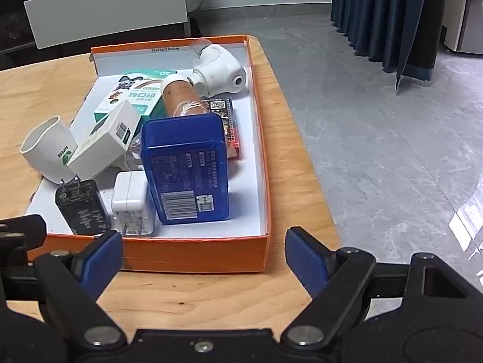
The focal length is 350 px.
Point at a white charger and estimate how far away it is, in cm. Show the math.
Pixel: (132, 202)
Edges: (111, 207), (152, 202)
Span in pixels = √((152 − 111)² + (207 − 202)²) = 41 px
Actual span ≈ 3.2 cm
Depth = focal length × actual span / span in pixels = 350 × 3.2 / 41 = 27.3 cm
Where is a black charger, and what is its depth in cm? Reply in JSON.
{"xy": [81, 207], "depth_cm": 25.8}
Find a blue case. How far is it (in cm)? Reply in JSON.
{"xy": [186, 172], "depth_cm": 24.0}
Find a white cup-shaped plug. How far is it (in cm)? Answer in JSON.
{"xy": [48, 151], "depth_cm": 30.0}
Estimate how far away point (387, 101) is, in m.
1.067
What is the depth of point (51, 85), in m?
0.518
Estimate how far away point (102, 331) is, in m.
0.058
